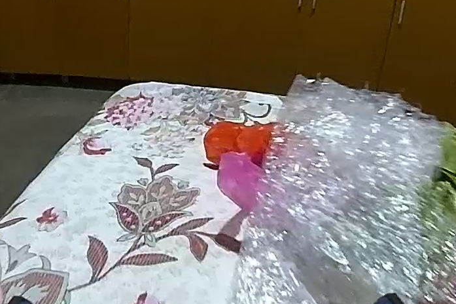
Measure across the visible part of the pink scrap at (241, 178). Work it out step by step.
Actual size ≈ 3.2 cm
Edge pixels: (225, 196), (255, 164)
Size in pixels = √((255 − 225)² + (196 − 164)²) = 44 px
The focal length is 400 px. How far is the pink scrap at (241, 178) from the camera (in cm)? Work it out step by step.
Distance = focal length × actual size ÷ size in pixels = 400 × 3.2 ÷ 44 = 29.1 cm
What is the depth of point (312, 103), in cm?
28.2
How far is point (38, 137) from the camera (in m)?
1.49
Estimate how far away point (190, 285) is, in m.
0.28
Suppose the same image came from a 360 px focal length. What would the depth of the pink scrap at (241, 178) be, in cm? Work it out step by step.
Distance = focal length × actual size ÷ size in pixels = 360 × 3.2 ÷ 44 = 26.2 cm
